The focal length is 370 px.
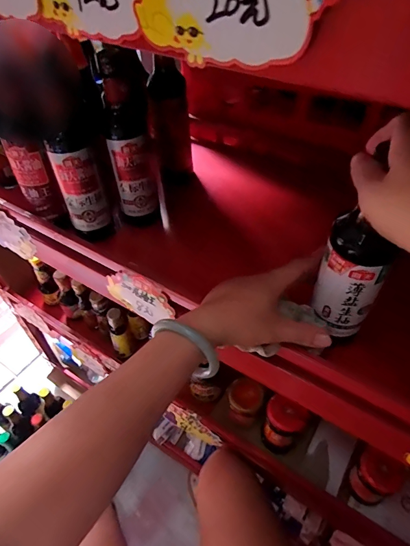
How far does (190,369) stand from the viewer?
350 millimetres

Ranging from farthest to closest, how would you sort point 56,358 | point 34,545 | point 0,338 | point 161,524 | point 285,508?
1. point 0,338
2. point 56,358
3. point 161,524
4. point 285,508
5. point 34,545

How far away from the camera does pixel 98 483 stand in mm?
300

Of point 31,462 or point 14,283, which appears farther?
point 14,283

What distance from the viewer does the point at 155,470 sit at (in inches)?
40.66

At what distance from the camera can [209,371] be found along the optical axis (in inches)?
14.38

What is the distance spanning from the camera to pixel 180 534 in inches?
40.54

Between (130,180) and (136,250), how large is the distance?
0.144 metres

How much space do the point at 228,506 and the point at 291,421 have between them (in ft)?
0.583

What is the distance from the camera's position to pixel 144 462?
40.27 inches

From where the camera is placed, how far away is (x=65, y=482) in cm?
28.2

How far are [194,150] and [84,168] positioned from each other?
284 mm

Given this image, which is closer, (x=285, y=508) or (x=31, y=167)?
(x=31, y=167)

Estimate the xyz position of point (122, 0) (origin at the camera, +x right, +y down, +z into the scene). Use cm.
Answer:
(-5.2, -17.0, 23.3)

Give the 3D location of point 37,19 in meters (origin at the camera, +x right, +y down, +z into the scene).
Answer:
(-0.130, -0.197, 0.288)

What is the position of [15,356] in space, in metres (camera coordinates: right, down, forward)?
(-0.746, 0.328, 1.461)

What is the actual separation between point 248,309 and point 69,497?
8.60 inches

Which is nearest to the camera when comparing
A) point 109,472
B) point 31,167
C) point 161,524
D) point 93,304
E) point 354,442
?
point 109,472

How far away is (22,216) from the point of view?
0.584m

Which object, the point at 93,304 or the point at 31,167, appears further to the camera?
the point at 93,304

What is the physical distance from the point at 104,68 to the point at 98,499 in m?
0.457

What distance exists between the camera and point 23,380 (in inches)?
54.97

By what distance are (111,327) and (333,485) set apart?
0.509 metres
